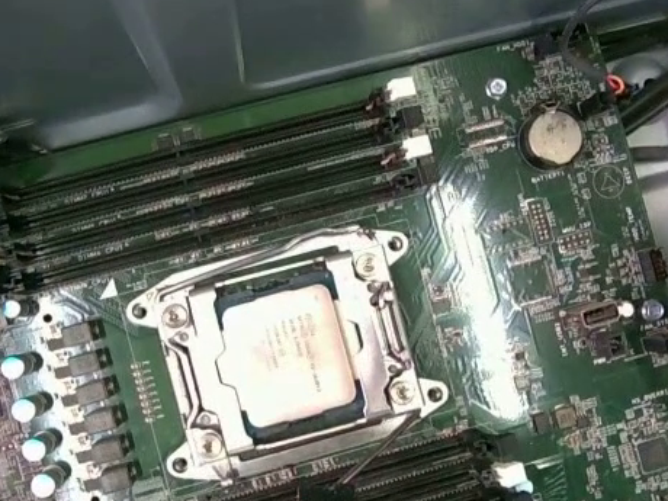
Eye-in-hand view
Need depth of the thin metal locking lever at pixel (375, 452) from the camera. Use centimeters.

20

Relative to the camera, is pixel (600, 9) nearer than pixel (195, 82)?

No.

Say whether pixel (21, 301) is located less than 40 centimetres from the camera that shot this.

Yes.

By how much does the camera's distance to the cpu cover at pixel (378, 350) exceed its distance to pixel (48, 95)? Use centimeters.

3

